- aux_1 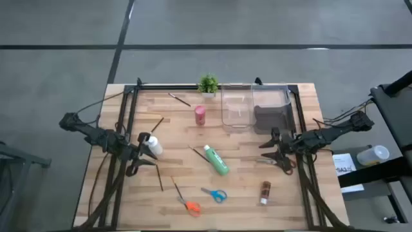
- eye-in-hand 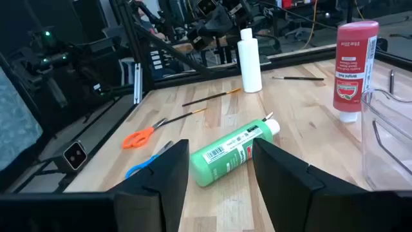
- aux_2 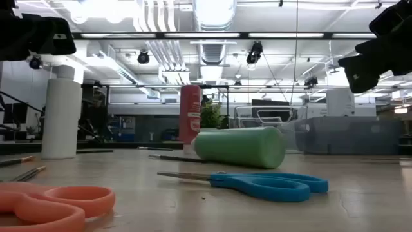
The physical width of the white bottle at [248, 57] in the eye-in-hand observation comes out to 0.049 metres.
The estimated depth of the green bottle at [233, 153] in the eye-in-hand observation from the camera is 0.302 metres.
